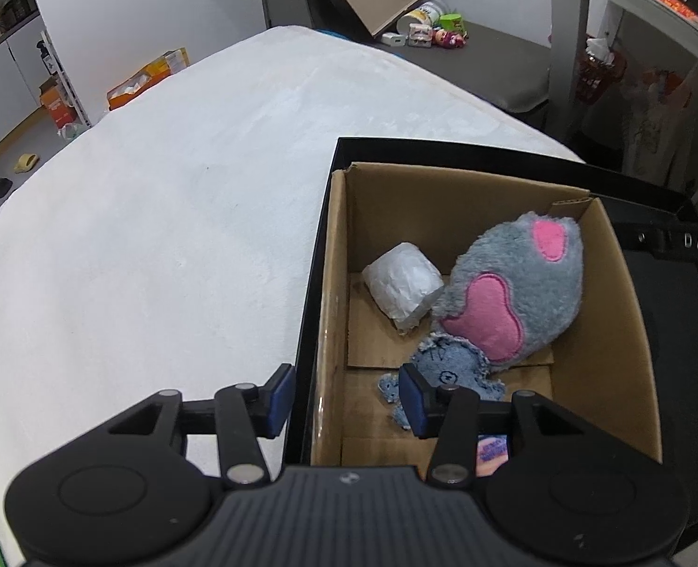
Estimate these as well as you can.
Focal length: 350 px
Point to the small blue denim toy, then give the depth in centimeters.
(451, 367), 18 centimetres
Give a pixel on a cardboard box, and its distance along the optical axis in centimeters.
(606, 341), 15 centimetres
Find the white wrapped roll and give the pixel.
(404, 285)
